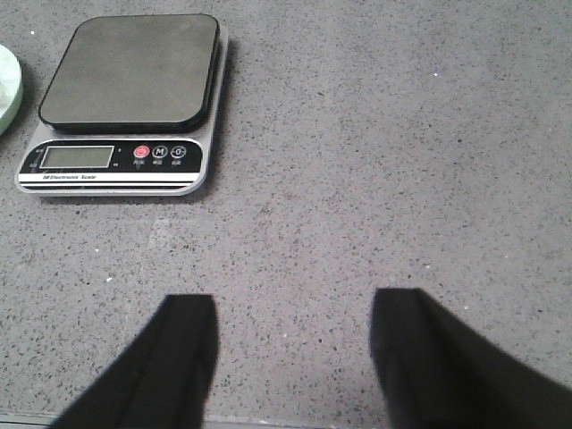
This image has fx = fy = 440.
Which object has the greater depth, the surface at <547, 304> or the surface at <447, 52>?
The surface at <447, 52>.
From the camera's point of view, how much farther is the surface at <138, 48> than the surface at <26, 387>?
124 millimetres.
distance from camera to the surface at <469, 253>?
305 millimetres.
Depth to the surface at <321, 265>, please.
306 millimetres.
